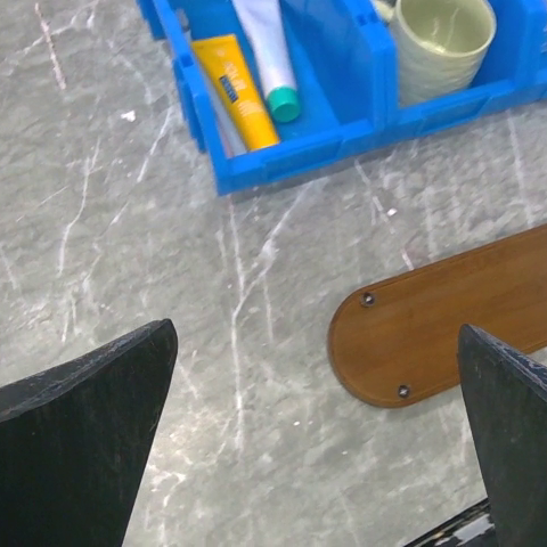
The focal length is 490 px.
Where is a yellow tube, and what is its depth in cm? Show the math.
Position in the image: (217, 50)
Opposite edges: (220, 100), (254, 83)
Size in pixels = √((254 - 220)² + (100 - 83)²) = 38 px
True size ≈ 3.5 cm
Depth = focal length · true size / size in pixels = 490 · 3.5 / 38 = 45.1 cm
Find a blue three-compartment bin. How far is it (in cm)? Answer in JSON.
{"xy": [354, 80], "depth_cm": 42.3}
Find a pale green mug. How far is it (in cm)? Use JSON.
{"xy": [441, 29], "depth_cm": 47.0}
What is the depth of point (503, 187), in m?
0.493
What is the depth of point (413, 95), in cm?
46.4
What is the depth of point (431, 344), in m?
0.400
